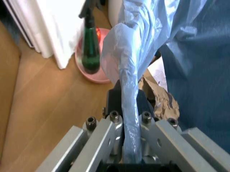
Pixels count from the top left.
proximity winner the green spray bottle @ x=90, y=50 vs pixel x=182, y=61: pixel x=182, y=61
farther object (pixel x=27, y=16 | pixel x=125, y=51): pixel x=27, y=16
estimated 3D distance, the green spray bottle @ x=90, y=50 to pixel x=82, y=105 (centimeters): 15.2
sensor-to-pixel x=12, y=119 distance (centimeters): 38.3
range to pixel x=32, y=75 (centimeters): 44.2
pixel x=82, y=105 distance from lens (centimeters): 43.0
sensor-to-pixel x=60, y=65 distance (centimeters): 44.3
